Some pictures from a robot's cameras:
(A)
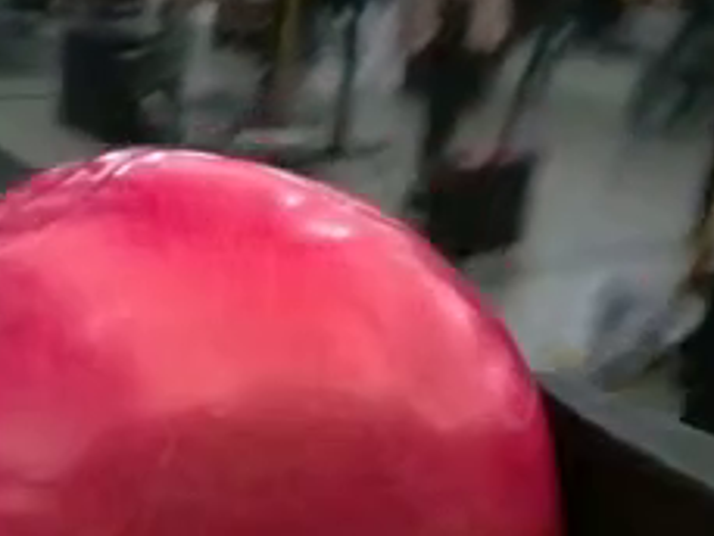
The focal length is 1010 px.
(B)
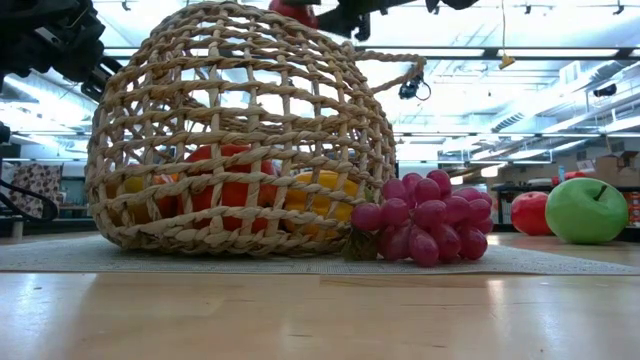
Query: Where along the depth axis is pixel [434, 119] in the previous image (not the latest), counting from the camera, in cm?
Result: 460.0
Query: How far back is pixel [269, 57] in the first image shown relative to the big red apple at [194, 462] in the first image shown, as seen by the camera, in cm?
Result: 477.8
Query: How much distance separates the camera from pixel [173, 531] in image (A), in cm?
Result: 7.9
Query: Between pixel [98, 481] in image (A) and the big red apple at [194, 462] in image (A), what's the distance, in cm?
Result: 0.8
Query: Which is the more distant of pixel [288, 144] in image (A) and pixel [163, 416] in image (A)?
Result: pixel [288, 144] in image (A)
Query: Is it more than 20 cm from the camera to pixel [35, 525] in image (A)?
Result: no
